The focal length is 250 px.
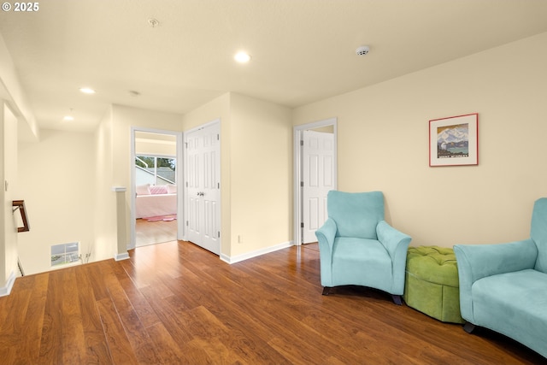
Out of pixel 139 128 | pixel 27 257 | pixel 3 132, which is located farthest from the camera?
pixel 27 257

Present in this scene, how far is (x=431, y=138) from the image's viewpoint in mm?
2736

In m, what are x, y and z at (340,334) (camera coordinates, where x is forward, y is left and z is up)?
(1.88, -0.51, -1.16)

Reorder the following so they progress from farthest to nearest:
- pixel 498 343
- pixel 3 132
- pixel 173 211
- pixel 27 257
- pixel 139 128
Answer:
pixel 173 211 → pixel 27 257 → pixel 139 128 → pixel 3 132 → pixel 498 343

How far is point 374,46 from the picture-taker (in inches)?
90.6

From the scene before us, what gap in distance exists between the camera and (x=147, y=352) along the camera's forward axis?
169cm

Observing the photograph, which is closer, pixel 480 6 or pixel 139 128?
pixel 480 6

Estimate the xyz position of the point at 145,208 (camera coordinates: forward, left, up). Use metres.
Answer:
(7.41, 3.83, -0.77)

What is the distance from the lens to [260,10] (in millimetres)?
1794

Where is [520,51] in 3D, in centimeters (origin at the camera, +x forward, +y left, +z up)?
(221, -220, 117)

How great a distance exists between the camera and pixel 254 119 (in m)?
3.74

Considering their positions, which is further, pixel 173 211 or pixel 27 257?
pixel 173 211

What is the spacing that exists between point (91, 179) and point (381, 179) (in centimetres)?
701

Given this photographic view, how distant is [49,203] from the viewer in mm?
6070

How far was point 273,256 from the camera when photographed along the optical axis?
374 cm

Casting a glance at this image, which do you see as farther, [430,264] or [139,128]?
[139,128]

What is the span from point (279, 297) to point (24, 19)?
10.3 feet

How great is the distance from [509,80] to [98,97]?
16.2 ft

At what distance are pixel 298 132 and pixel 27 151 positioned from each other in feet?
21.0

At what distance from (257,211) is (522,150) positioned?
9.88ft

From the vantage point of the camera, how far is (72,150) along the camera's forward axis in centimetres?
629

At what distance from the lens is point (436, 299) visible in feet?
6.72

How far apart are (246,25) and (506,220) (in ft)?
9.44
